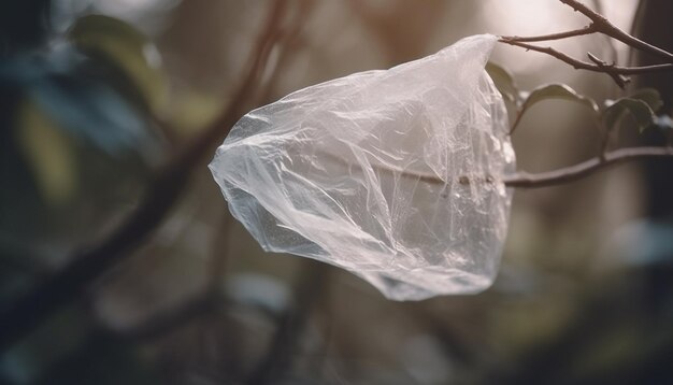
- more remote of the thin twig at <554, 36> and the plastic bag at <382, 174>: the plastic bag
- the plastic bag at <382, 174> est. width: 24 cm
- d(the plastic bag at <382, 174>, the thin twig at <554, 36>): 23 cm
